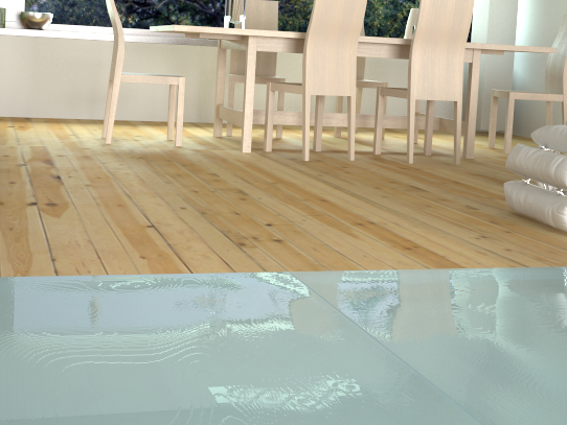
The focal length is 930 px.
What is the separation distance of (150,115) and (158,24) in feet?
2.87

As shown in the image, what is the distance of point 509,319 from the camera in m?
2.40

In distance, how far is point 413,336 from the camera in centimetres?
220

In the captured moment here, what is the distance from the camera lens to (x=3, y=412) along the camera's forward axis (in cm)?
163

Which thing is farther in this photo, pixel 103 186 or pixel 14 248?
pixel 103 186

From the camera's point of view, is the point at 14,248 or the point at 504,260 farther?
the point at 504,260

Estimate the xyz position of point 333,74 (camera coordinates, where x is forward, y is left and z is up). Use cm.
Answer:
(549, -30, 82)

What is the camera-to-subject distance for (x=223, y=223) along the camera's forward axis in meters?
3.41

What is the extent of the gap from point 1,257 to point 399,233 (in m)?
1.44

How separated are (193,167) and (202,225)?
61.1 inches

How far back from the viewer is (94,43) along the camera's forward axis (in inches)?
286

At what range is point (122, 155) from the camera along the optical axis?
5232 millimetres

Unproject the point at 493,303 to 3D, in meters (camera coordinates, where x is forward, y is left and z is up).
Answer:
(2.54, -0.56, -0.24)

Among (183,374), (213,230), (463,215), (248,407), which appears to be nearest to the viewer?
(248,407)

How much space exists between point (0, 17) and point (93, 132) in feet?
5.12

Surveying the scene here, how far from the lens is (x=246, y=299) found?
7.97 ft

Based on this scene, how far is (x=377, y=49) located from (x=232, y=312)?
3.78 meters

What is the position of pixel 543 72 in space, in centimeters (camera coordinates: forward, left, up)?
(781, -220, 119)

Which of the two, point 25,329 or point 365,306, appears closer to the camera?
point 25,329

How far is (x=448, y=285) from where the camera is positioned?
2.70 metres

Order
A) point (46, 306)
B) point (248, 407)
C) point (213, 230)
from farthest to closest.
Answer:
point (213, 230), point (46, 306), point (248, 407)

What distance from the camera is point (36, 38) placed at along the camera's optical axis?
7.12m

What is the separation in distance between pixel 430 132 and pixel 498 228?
254 cm
